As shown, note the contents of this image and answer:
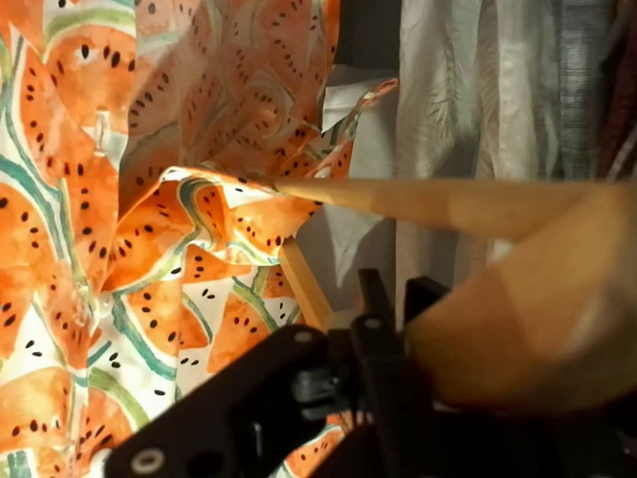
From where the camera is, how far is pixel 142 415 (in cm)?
29.8

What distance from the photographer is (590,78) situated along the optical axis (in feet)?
0.802

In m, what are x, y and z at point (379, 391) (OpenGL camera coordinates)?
(0.011, -0.029, -0.092)

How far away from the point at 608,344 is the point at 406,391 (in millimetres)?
36

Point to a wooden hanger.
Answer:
[511, 319]

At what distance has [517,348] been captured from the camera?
0.307 feet

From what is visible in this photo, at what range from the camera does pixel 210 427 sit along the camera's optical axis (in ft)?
0.290

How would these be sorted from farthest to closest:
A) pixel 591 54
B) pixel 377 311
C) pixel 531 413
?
pixel 591 54 → pixel 377 311 → pixel 531 413

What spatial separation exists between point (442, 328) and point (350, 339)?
2.5 centimetres

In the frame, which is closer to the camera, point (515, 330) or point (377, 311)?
point (515, 330)

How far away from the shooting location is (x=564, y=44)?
0.815ft

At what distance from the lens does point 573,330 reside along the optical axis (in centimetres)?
8.6

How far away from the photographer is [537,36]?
0.844ft

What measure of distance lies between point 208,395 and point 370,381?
32 mm

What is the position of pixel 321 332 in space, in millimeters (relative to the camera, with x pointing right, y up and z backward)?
(1, -23, -120)

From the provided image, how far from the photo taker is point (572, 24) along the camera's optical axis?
246 mm

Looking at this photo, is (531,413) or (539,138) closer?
(531,413)
